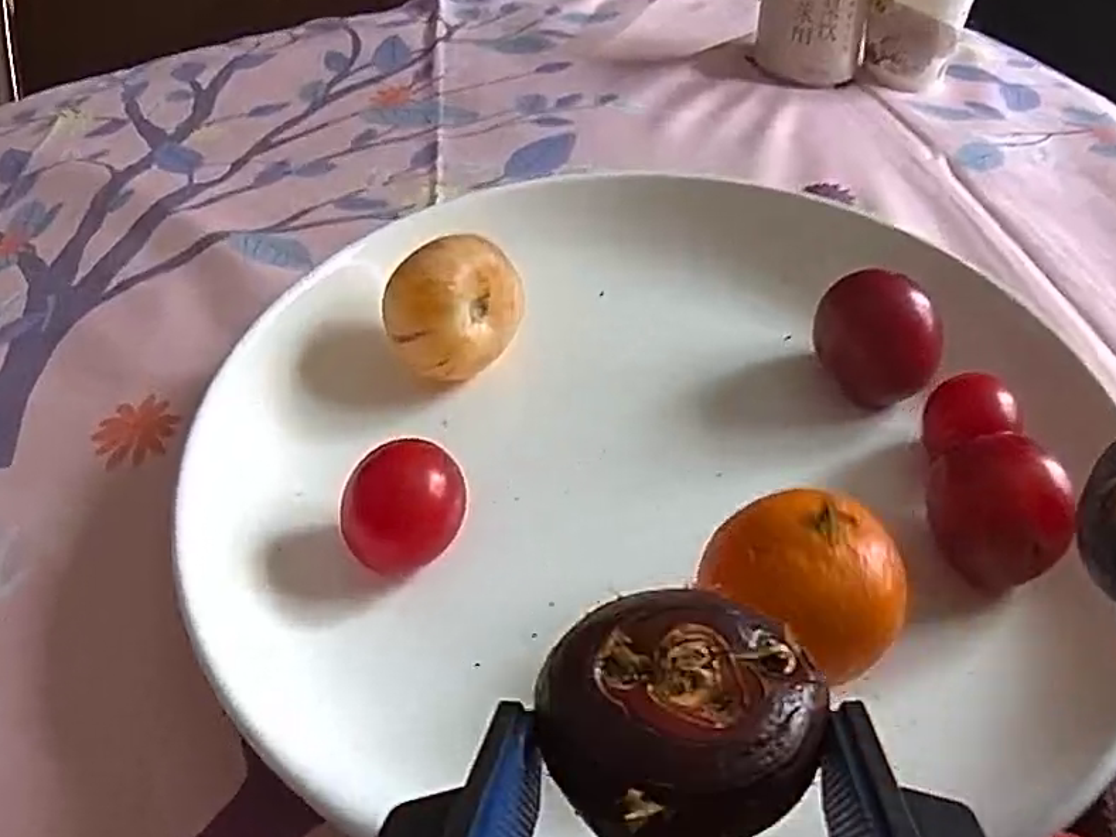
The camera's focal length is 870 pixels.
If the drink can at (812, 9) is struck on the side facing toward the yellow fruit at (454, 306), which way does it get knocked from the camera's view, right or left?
right
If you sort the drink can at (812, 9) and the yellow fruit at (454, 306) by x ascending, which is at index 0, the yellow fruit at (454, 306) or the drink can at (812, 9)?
the yellow fruit
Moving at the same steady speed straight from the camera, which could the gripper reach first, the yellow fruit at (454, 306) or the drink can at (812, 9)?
the yellow fruit
